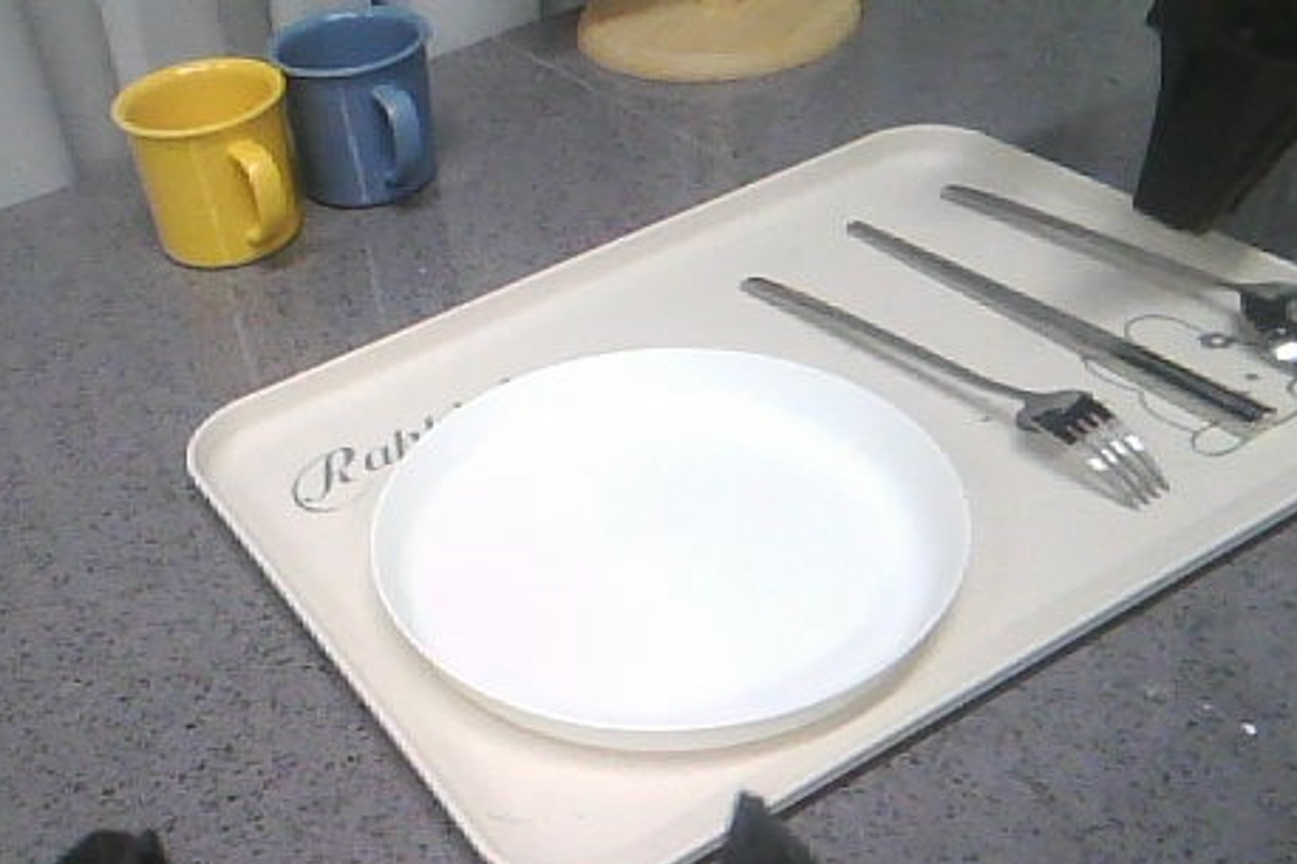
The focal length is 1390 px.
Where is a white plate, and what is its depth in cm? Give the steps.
Position in the image: (652, 550)
Edge pixels: (372, 549), (967, 549)
Size in the image = 967 - 372 = 595 px
Real size ≈ 18.1 cm
Depth = focal length * real size / size in the image = 1390 * 18.1 / 595 = 42.3 cm
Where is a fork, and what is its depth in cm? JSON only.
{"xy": [1069, 417], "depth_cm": 45.6}
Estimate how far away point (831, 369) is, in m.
0.508
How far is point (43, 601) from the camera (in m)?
0.471
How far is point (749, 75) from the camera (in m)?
0.700
